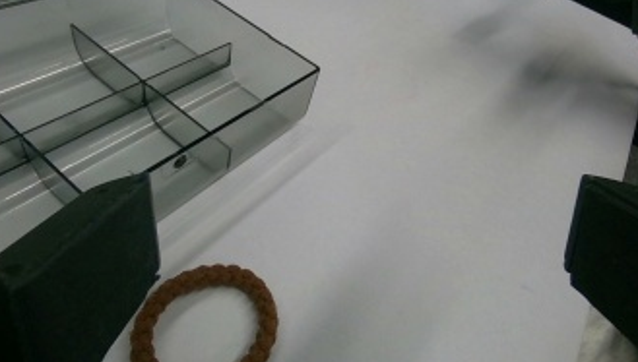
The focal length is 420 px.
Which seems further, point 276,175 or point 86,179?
point 276,175

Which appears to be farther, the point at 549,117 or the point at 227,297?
the point at 549,117

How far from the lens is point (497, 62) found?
0.355 meters

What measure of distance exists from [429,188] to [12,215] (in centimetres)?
20.3

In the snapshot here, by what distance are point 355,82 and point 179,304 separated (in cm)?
18.8

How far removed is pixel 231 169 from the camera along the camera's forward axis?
0.216m

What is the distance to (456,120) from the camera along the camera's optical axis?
0.291 meters

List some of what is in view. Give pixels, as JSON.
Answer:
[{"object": "brown beaded bracelet", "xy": [206, 330]}]

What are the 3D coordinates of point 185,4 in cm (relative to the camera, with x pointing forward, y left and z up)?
(24.9, 8.1, 10.7)

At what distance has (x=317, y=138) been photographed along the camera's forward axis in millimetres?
249

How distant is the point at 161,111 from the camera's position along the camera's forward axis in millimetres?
211

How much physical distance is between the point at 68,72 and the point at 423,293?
0.222 metres

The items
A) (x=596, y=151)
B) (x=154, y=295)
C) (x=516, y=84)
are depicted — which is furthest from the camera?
(x=516, y=84)

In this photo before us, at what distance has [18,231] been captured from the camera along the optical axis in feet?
0.566

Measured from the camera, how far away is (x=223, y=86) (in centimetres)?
25.1

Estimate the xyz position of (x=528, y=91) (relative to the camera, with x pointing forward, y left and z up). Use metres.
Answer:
(0.339, -0.172, 0.073)

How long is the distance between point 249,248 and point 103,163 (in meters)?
0.081

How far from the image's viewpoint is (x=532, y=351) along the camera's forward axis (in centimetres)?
19.3
